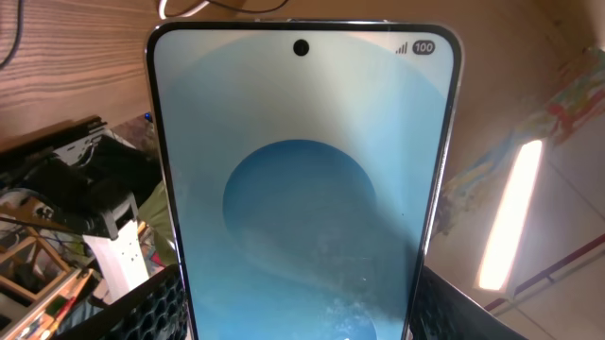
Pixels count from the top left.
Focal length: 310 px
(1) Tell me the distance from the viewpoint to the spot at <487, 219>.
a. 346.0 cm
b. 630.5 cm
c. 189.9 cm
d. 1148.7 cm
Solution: c
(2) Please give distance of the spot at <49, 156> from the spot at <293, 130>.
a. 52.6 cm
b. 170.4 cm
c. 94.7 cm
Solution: a
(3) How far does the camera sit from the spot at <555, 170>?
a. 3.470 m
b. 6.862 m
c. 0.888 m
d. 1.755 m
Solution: d
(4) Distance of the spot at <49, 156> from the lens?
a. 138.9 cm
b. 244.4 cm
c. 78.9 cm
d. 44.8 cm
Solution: d
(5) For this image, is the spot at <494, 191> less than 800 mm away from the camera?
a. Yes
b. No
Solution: b
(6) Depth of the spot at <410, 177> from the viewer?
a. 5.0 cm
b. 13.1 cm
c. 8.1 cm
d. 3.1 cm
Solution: c
